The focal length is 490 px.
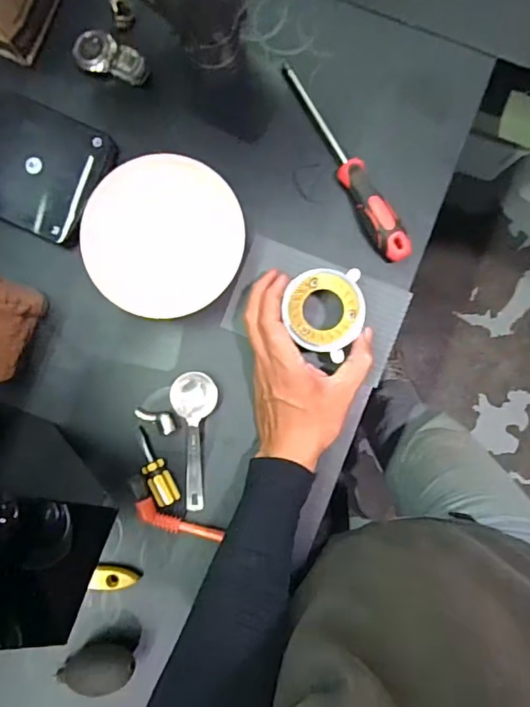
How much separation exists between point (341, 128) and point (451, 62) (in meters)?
0.130

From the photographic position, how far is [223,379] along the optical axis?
49.0 cm

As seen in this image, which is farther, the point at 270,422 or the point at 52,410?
the point at 52,410

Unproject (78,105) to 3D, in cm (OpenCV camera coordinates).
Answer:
(-18.4, -24.4, 48.4)

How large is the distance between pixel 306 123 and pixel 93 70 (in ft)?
0.722

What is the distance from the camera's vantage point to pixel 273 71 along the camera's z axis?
1.602 ft

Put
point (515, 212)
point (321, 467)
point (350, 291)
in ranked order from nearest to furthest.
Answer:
point (350, 291) < point (321, 467) < point (515, 212)

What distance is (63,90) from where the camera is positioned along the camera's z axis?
0.487 m

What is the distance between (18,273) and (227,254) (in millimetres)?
218

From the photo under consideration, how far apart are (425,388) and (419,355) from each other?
0.330 ft

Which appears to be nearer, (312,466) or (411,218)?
(312,466)

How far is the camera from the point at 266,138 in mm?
502

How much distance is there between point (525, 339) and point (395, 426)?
0.630m

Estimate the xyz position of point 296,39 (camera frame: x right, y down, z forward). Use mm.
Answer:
(31, -310, 486)

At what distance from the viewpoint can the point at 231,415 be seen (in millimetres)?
489

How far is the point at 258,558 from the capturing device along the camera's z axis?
392mm

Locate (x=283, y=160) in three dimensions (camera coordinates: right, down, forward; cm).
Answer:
(1.9, -19.7, 50.1)

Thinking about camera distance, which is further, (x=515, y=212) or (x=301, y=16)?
(x=515, y=212)

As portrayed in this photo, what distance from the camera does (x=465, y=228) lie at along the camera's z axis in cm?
137.0

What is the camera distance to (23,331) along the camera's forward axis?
1.584 ft

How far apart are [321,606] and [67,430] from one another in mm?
288

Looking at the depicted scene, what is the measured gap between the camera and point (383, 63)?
49.0cm

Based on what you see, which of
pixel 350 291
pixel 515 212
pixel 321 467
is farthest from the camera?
pixel 515 212
